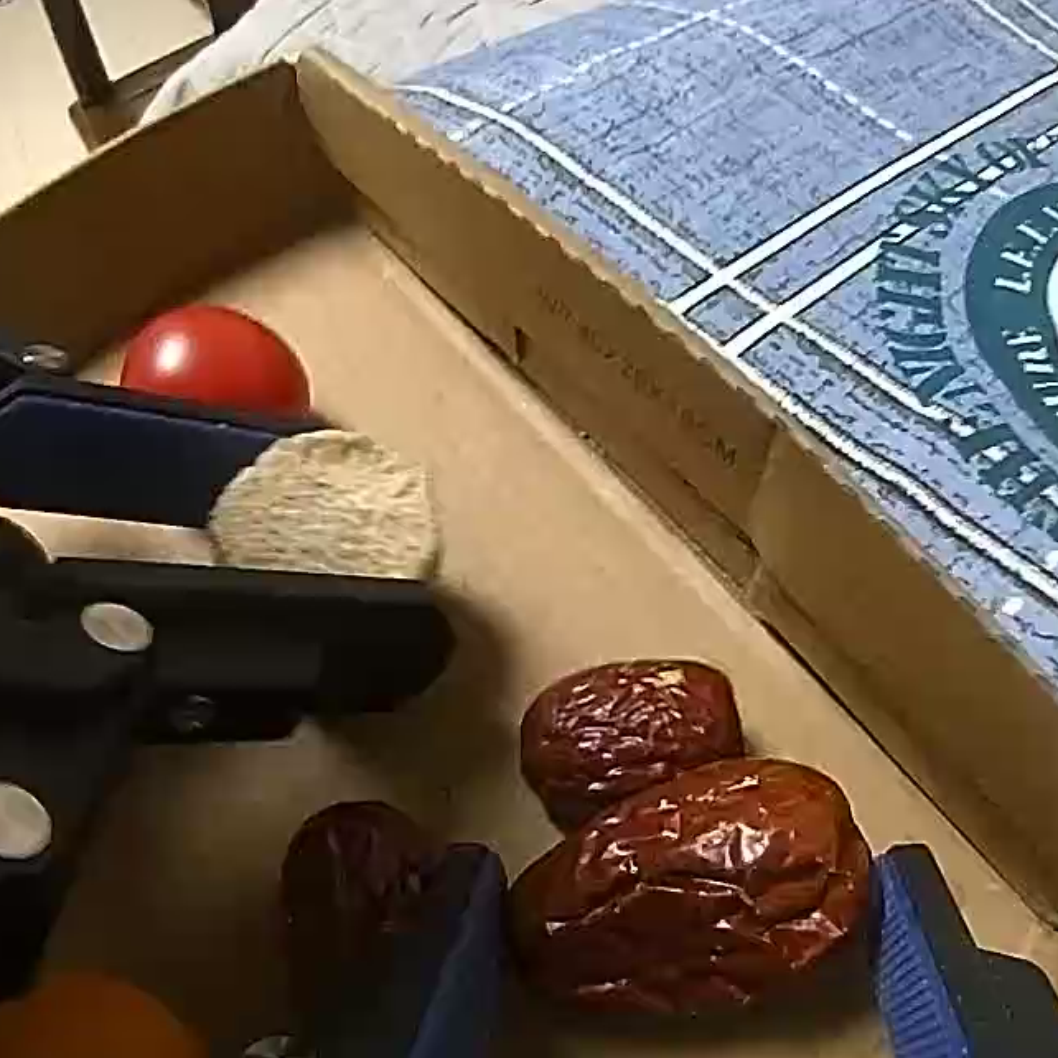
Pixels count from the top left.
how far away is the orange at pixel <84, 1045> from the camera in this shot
94 millimeters
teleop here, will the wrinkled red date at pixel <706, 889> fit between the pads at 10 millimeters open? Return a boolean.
false
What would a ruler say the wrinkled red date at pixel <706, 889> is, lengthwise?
42 millimeters
